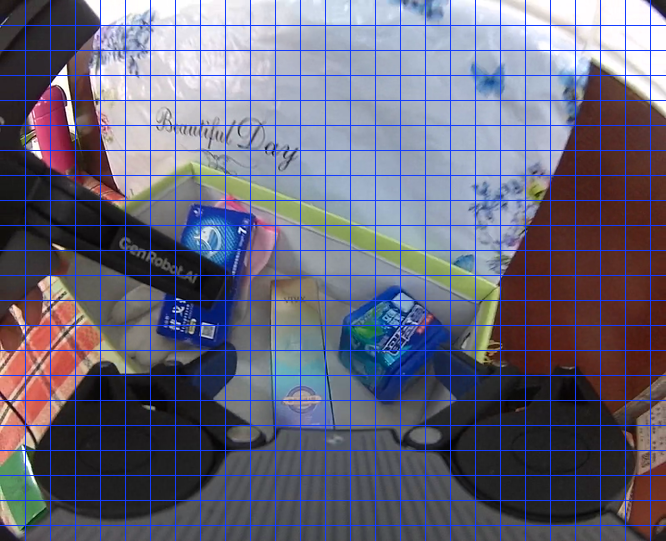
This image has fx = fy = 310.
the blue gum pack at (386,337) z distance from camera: 7.3 in
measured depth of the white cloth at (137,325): 8.5 in
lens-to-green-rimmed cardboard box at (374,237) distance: 7.9 in
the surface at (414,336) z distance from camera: 7.3 in
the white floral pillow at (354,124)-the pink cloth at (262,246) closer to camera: the white floral pillow
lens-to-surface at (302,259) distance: 9.7 in
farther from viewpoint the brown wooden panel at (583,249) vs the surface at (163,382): the brown wooden panel at (583,249)
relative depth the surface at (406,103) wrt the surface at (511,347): -2.5 in
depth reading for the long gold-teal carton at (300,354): 8.0 in
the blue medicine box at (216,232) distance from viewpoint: 8.8 in
